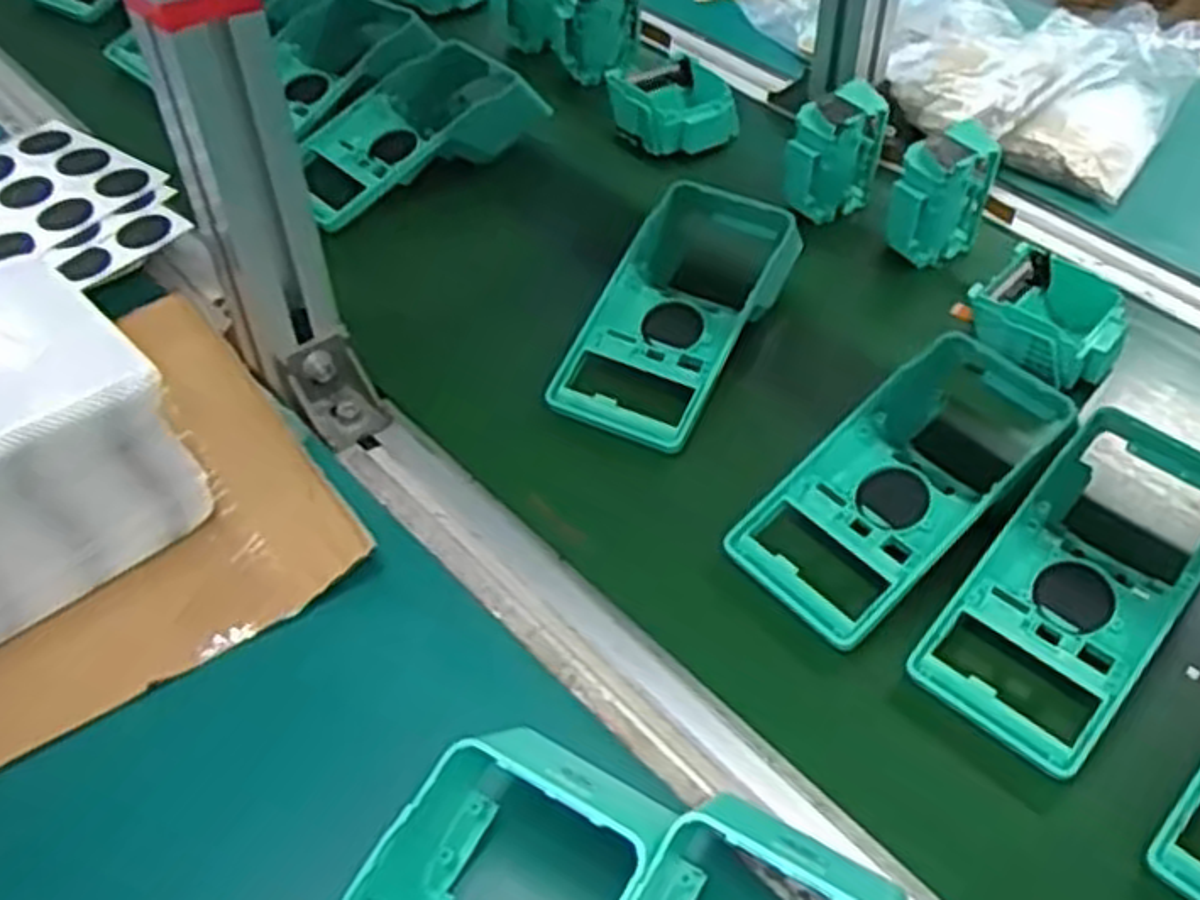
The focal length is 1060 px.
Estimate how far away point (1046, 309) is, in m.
0.595
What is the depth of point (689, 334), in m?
0.570
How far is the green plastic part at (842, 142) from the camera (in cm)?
69.5
